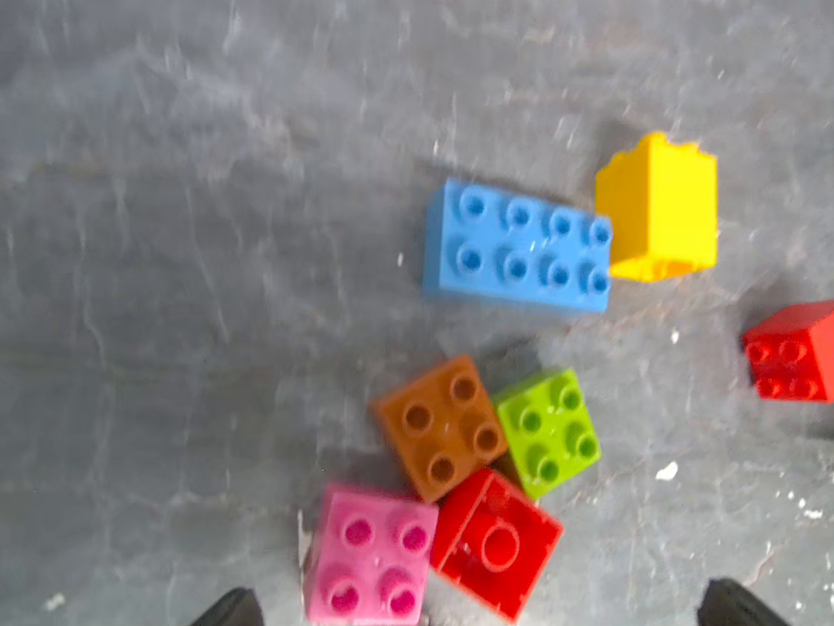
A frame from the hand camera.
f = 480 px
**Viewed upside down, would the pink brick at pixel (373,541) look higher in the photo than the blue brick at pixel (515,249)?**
yes

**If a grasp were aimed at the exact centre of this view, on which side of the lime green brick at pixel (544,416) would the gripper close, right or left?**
left

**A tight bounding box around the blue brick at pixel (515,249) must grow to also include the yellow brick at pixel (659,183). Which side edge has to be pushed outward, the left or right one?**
right

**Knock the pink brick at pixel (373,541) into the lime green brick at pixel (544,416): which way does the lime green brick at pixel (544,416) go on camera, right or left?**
right

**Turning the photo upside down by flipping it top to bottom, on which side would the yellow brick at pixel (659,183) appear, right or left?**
right

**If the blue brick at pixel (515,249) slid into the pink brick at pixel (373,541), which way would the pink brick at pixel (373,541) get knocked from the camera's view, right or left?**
left

